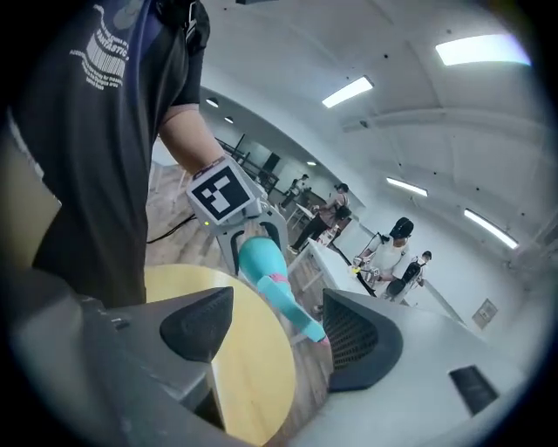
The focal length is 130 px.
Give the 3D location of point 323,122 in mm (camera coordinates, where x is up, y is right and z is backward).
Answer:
(3083, 1453, -3392)

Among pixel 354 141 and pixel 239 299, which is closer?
pixel 239 299

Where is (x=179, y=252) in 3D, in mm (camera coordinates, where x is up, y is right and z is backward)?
(-353, -1123, -1290)

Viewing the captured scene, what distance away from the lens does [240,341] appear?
1.112 feet

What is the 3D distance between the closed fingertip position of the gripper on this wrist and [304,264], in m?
2.94

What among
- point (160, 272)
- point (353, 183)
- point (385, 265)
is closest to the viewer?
point (160, 272)

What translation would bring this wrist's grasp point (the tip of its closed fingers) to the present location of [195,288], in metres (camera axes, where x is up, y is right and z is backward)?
(-0.188, -0.287, -0.296)

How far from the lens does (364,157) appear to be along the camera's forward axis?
4007 mm

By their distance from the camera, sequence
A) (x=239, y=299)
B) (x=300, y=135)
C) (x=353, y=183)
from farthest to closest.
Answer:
(x=353, y=183) → (x=300, y=135) → (x=239, y=299)

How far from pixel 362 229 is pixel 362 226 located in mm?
120

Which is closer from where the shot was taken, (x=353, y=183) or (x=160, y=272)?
(x=160, y=272)

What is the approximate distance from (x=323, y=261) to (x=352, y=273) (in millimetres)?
456

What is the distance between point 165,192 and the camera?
2036 millimetres

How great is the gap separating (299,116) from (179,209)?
13.067ft

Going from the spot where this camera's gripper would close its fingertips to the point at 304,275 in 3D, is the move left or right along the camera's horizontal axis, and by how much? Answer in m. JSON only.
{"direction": "right", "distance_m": 0.546}

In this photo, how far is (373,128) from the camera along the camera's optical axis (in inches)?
101.89

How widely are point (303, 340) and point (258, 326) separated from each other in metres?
1.29

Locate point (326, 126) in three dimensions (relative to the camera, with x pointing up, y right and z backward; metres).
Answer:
(3.004, 1.549, -3.451)

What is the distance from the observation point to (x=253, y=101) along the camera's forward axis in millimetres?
2962

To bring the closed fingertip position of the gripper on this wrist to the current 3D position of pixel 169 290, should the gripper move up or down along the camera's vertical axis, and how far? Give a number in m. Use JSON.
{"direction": "down", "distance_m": 0.172}

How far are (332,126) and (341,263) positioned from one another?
163.86 inches

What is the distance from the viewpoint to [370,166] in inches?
164.50

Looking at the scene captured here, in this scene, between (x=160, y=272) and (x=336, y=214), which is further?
(x=336, y=214)

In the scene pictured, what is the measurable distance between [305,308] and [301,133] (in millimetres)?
4409

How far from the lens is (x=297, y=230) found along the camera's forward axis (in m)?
4.62

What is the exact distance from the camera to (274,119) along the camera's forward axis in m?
3.29

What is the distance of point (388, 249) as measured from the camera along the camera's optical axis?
1.28 meters
